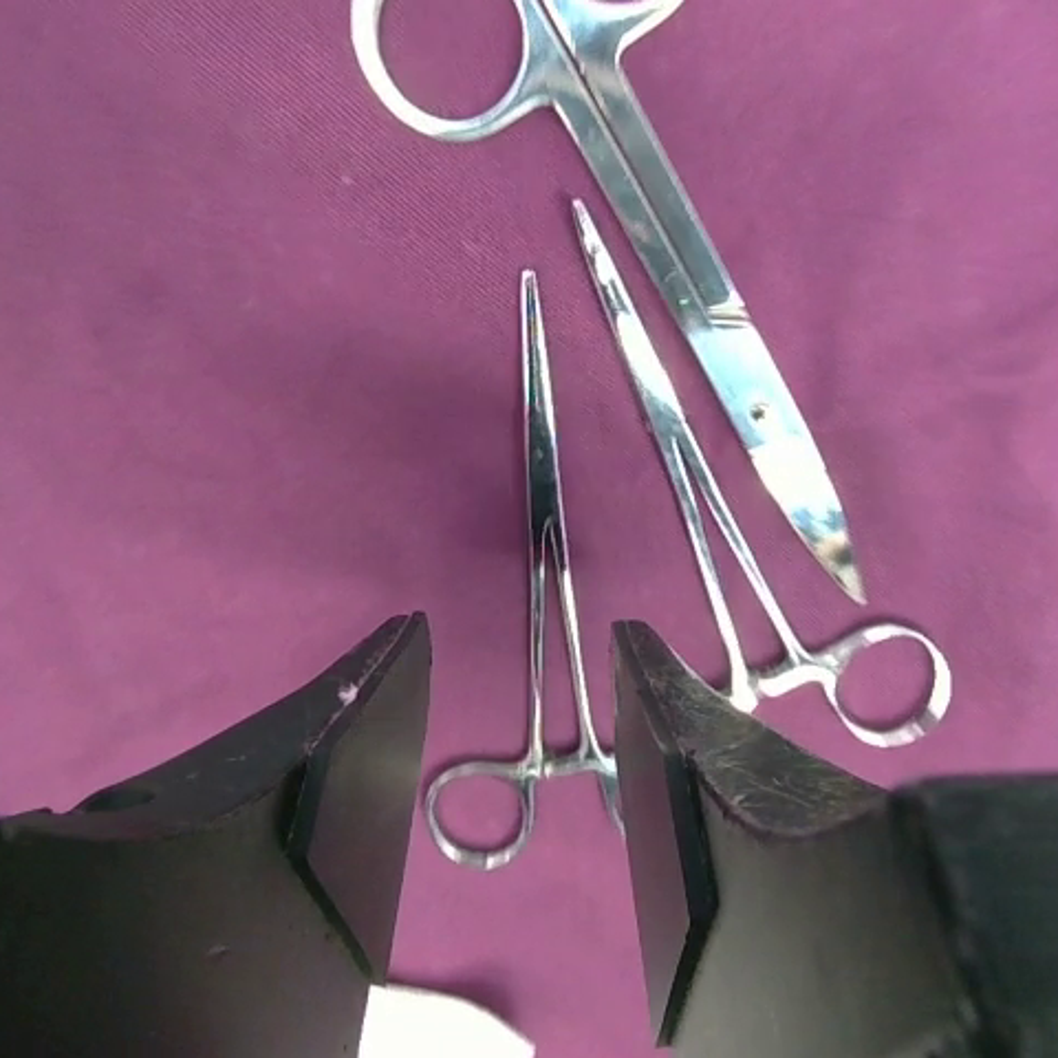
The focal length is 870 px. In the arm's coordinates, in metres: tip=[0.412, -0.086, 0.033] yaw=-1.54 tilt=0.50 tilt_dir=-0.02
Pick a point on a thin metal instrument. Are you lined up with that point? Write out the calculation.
Thin metal instrument: at (576, 38)
Spot straight below the gripper: (517, 592)
Offset right in the picture ~ 0.011 m
Offset up in the picture ~ 0.093 m
Picture right, in the arm's axes = (cos(yaw), sin(yaw)) = (cos(-1.54), sin(-1.54)) = (0.031, -1.000)
Picture up, in the arm's axes = (-sin(yaw), cos(yaw)) = (1.000, 0.031)
Move = offset right * picture right + offset up * picture up = 0.011 * (0.031, -1.000) + 0.093 * (1.000, 0.031) = (0.093, -0.008) m
Target = tip + move = (0.412, -0.086) + (0.093, -0.008) = (0.505, -0.094) m
Distance to move = sqrt(0.093**2 + (-0.008)**2) = 0.093 m
Lined up (within 0.02 m)? 0.093 >= 0.02, so no
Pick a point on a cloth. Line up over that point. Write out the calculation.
Cloth: at (179, 325)
Spot straight below the gripper: (517, 592)
Offset right in the picture ~ -0.055 m
Offset up in the picture ~ 0.052 m
Picture right, in the arm's axes = (cos(yaw), sin(yaw)) = (cos(-1.54), sin(-1.54)) = (0.031, -1.000)
Picture up, in the arm's axes = (-sin(yaw), cos(yaw)) = (1.000, 0.031)
Move = offset right * picture right + offset up * picture up = -0.055 * (0.031, -1.000) + 0.052 * (1.000, 0.031) = (0.050, 0.057) m
Target = tip + move = (0.412, -0.086) + (0.050, 0.057) = (0.462, -0.029) m
Distance to move = sqrt(0.050**2 + 0.057**2) = 0.076 m
Lined up before the move (within 0.02 m)? 0.076 >= 0.02, so no
